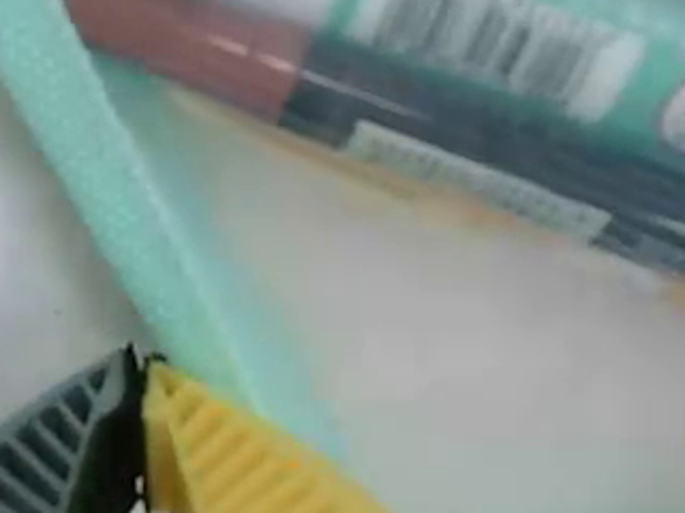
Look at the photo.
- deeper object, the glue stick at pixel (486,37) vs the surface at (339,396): surface at (339,396)
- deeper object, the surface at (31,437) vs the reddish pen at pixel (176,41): reddish pen at pixel (176,41)
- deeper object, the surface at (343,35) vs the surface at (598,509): surface at (598,509)
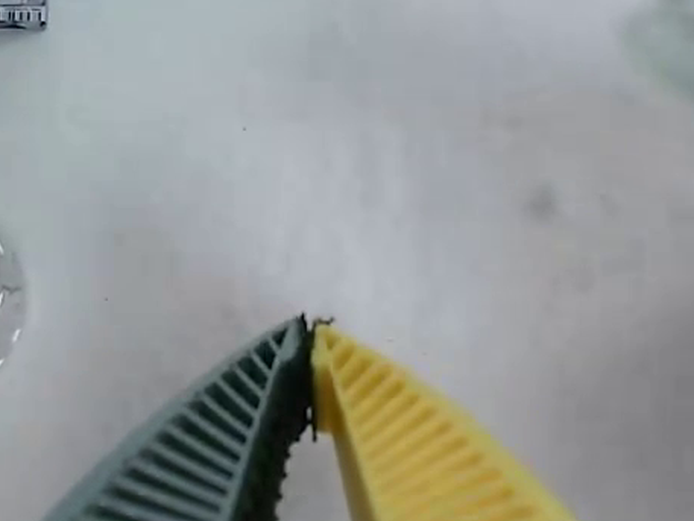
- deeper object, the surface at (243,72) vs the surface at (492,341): surface at (243,72)
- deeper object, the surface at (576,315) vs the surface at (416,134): surface at (416,134)
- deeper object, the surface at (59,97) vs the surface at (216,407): surface at (59,97)
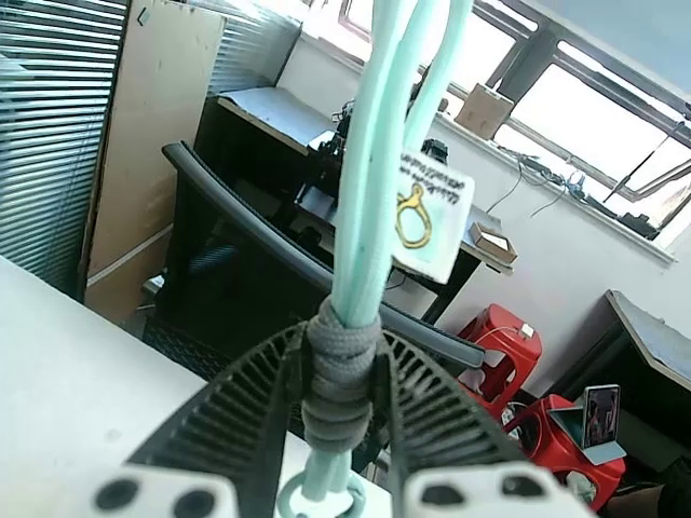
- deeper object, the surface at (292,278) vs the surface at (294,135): surface at (294,135)
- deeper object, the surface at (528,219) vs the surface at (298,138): surface at (528,219)
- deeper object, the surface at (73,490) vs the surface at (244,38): surface at (244,38)
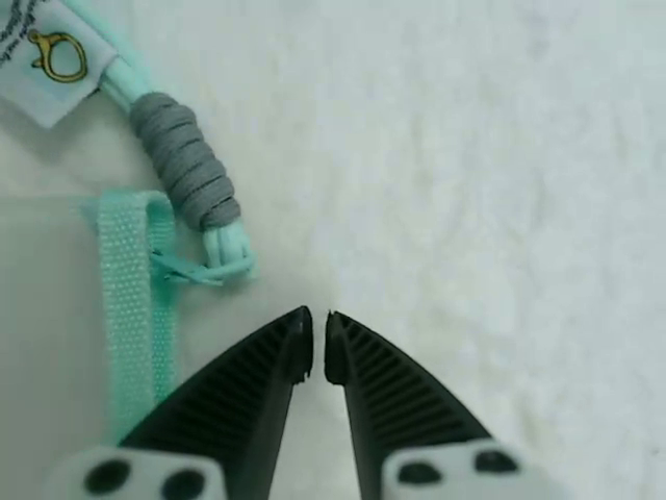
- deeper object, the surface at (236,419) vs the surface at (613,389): surface at (613,389)
